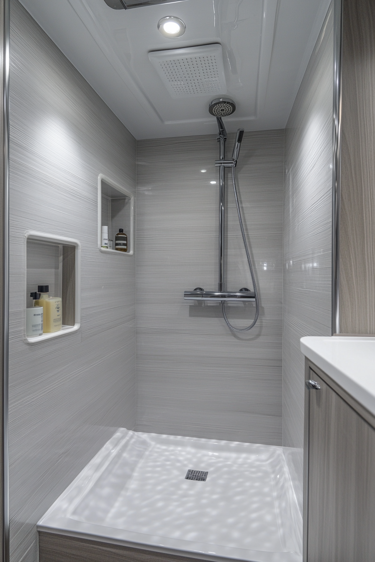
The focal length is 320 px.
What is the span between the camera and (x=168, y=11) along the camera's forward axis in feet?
3.68

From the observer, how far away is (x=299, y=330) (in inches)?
59.7

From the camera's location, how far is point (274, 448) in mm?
1928

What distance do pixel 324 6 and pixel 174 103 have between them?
0.86 metres

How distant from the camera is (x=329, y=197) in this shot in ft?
3.34

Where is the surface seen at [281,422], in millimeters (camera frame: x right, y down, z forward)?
(588, 888, 2041)

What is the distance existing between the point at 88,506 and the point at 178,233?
5.08 feet

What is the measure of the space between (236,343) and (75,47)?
174 cm

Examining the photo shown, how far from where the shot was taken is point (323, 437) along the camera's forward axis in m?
0.64

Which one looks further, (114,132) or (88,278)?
(114,132)

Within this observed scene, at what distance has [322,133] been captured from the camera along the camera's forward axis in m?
1.11

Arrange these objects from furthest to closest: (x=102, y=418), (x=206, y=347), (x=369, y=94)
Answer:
(x=206, y=347), (x=102, y=418), (x=369, y=94)

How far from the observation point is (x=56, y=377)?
1300mm

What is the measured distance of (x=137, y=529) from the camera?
4.34ft

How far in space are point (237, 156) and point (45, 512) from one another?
1987mm

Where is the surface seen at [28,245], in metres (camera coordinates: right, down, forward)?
(-0.60, -0.13, 1.23)

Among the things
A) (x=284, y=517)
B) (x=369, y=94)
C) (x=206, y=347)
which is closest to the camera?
(x=369, y=94)

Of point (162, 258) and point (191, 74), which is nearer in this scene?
point (191, 74)

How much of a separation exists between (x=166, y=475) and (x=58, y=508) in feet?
2.04

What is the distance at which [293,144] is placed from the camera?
5.55 ft

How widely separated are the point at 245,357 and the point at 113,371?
0.83 meters

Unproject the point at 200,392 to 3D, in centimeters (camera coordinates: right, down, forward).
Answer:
(8, 73, 214)

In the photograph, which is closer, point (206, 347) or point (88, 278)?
point (88, 278)
